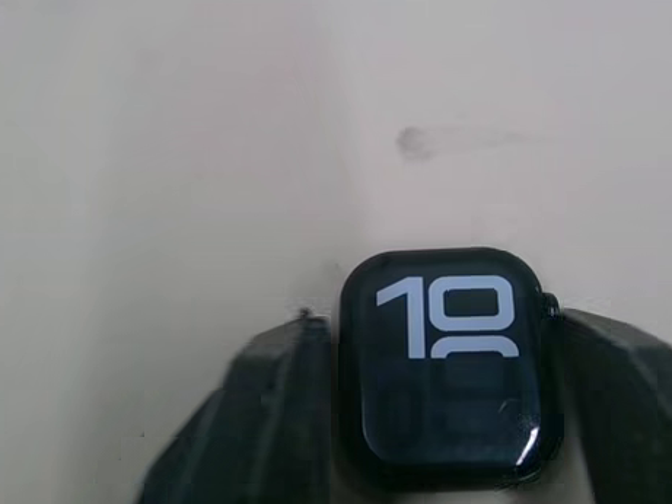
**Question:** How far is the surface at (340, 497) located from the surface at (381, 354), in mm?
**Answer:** About 24 millimeters.

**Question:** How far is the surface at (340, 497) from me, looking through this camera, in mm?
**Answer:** Close to 91 millimeters.

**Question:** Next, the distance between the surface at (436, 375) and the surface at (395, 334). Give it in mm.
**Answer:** Around 9 millimeters.

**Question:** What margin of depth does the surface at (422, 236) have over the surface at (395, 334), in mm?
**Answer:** The surface at (422, 236) is farther by 20 millimeters.

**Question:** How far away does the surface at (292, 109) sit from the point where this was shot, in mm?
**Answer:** Somewhere near 121 millimeters.

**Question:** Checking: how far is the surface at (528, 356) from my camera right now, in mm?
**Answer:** Roughly 86 millimeters.

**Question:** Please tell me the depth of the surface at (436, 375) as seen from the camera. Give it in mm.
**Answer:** I'd say 86 millimeters.

